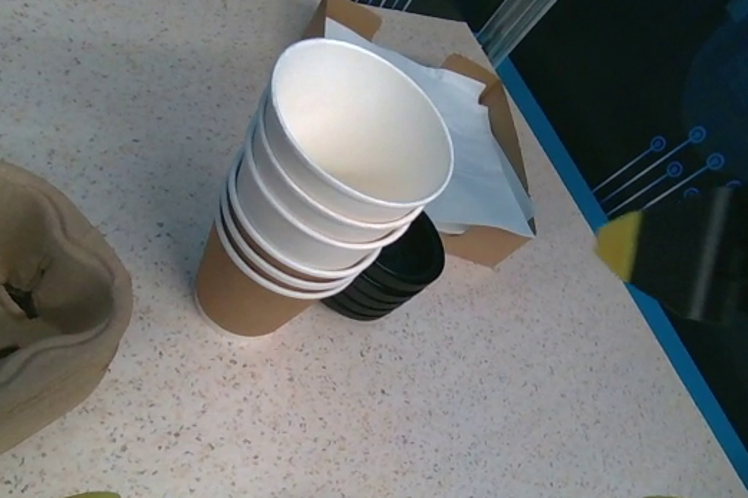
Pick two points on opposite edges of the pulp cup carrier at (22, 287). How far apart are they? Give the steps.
Real size ~ 11.8 cm
Opposite edges: (22, 168), (22, 441)
Size in the image = 441 - 168 = 273 px
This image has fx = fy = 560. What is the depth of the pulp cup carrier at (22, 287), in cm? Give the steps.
Depth = focal length * real size / size in the image = 560 * 11.8 / 273 = 24.2 cm
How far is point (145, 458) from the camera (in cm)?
30.5
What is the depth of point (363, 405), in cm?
39.4
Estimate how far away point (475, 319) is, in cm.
49.3
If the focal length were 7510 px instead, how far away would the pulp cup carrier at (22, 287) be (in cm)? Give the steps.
Depth = focal length * real size / size in the image = 7510 * 11.8 / 273 = 324.6 cm
